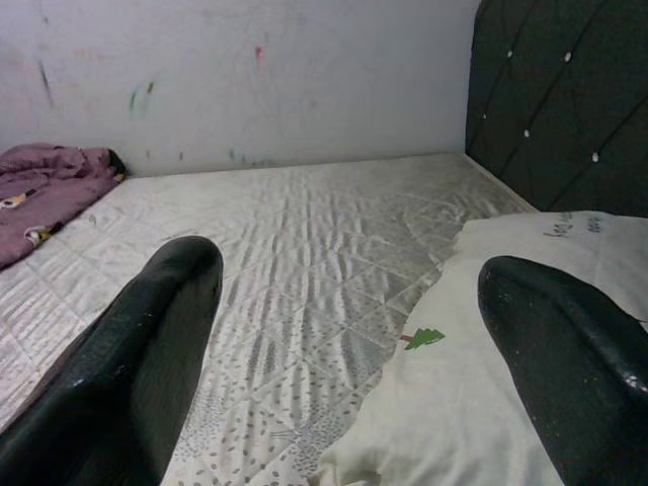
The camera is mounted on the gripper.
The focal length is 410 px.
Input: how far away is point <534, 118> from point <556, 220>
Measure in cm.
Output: 49.7 centimeters
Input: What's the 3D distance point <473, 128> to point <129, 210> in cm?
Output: Somewhere around 114.4 centimeters.
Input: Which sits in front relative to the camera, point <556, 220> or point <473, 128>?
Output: It's point <556, 220>.
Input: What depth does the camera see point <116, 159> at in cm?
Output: I'd estimate 148.0 centimeters.
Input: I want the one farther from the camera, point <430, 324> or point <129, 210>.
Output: My answer is point <129, 210>.
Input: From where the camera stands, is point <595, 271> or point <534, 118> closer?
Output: It's point <595, 271>.
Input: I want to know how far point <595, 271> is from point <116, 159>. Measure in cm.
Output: Approximately 150.0 centimeters.
